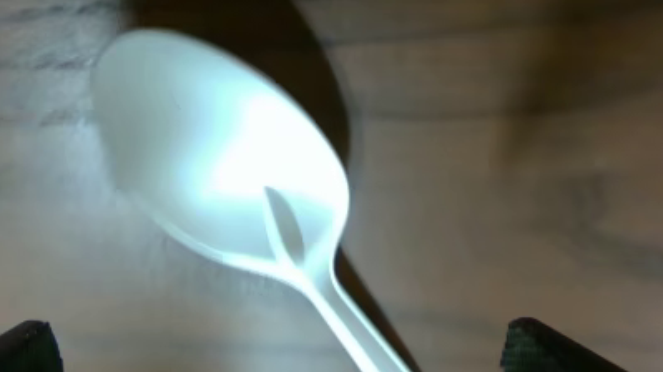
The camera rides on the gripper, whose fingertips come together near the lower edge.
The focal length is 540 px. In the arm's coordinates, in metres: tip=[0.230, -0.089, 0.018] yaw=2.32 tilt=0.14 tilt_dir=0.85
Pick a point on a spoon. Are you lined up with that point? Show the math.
Spoon: pixel (226, 166)
Going straight down, the gripper lands at: (269, 273)
Error right in the image ≈ -0.007 m
Error up in the image ≈ 0.026 m
Image right, in the arm's axes = (cos(yaw), sin(yaw)) = (cos(2.32), sin(2.32)) = (-0.681, 0.732)
Image up, in the arm's axes = (-sin(yaw), cos(yaw)) = (-0.732, -0.681)
Move = error right * image right + error up * image up = -0.007 * (-0.681, 0.732) + 0.026 * (-0.732, -0.681) = (-0.014, -0.023) m
Goal = tip + move = (0.230, -0.089) + (-0.014, -0.023) = (0.216, -0.112) m
Distance to move = sqrt((-0.014)^2 + (-0.023)^2) = 0.027 m
Lined up (within 0.02 m)? 0.027 >= 0.02, so no
